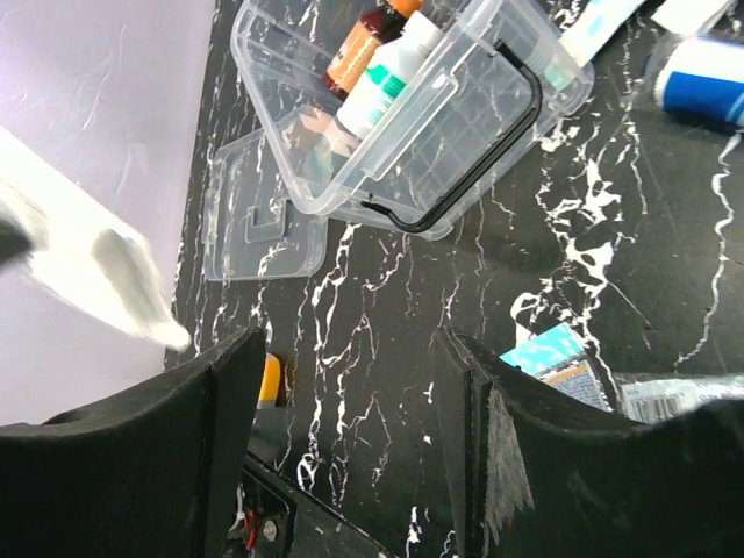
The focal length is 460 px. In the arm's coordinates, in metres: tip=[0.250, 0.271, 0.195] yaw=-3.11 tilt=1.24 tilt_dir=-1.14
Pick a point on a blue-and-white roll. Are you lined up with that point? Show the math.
Blue-and-white roll: pixel (701, 78)
Spot straight below the gripper: (573, 347)
Gap right in the picture ≈ 0.083 m
Gap up in the picture ≈ 0.122 m
Picture right, in the arm's axes = (cos(yaw), sin(yaw)) = (cos(-3.11), sin(-3.11)) = (-1.000, -0.032)
Picture up, in the arm's axes = (-sin(yaw), cos(yaw)) = (0.032, -1.000)
Move = gap right × picture right + gap up × picture up = 0.083 × (-1.000, -0.032) + 0.122 × (0.032, -1.000) = (-0.079, -0.125) m
New position = tip + move = (0.250, 0.271) + (-0.079, -0.125) = (0.171, 0.146) m
Distance to move = √((-0.079)² + (-0.125)²) = 0.148 m
Lined up (within 0.02 m)? 0.148 ≥ 0.02, so no
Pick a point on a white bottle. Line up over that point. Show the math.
White bottle: pixel (399, 58)
Spot straight below the gripper: (573, 347)
Gap right in the picture ≈ -0.094 m
Gap up in the picture ≈ 0.217 m
Picture right, in the arm's axes = (cos(yaw), sin(yaw)) = (cos(-3.11), sin(-3.11)) = (-1.000, -0.032)
Picture up, in the arm's axes = (-sin(yaw), cos(yaw)) = (0.032, -1.000)
Move = gap right × picture right + gap up × picture up = -0.094 × (-1.000, -0.032) + 0.217 × (0.032, -1.000) = (0.101, -0.214) m
New position = tip + move = (0.250, 0.271) + (0.101, -0.214) = (0.351, 0.057) m
Distance to move = √(0.101² + (-0.214)²) = 0.237 m
Already lined up (within 0.02 m)? 0.237 ≥ 0.02, so no
